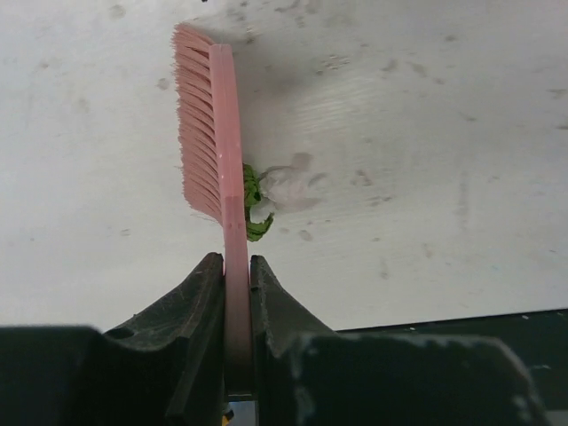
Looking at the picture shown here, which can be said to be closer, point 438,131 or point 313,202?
point 438,131

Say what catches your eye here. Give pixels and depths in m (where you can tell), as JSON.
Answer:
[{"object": "pink plastic hand brush", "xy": [218, 133]}, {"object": "crumpled green paper scrap", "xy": [255, 191], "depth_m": 0.263}, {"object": "white table", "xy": [454, 133], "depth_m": 0.244}]

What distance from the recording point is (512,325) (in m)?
0.330

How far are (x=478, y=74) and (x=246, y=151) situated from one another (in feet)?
0.469

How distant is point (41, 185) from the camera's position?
27.8 centimetres

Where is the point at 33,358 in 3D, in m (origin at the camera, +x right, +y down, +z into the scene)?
(-0.022, 0.013, 0.031)

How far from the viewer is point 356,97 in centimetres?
23.5

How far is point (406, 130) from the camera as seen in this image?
0.803ft

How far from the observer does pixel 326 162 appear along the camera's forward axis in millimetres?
258

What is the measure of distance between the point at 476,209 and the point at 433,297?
8.5 centimetres

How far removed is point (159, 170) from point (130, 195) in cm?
3.4

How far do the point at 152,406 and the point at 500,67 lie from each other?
0.244 meters

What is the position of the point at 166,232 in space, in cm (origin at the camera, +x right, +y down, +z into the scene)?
(-9.3, 1.5, 29.6)

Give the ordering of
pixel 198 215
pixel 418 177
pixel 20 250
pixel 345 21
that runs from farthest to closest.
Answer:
pixel 20 250
pixel 198 215
pixel 418 177
pixel 345 21

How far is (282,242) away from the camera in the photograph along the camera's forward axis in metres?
0.297

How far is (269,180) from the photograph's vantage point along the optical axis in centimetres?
26.7

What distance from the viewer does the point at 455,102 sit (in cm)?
23.4

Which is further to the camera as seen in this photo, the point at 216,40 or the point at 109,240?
the point at 109,240
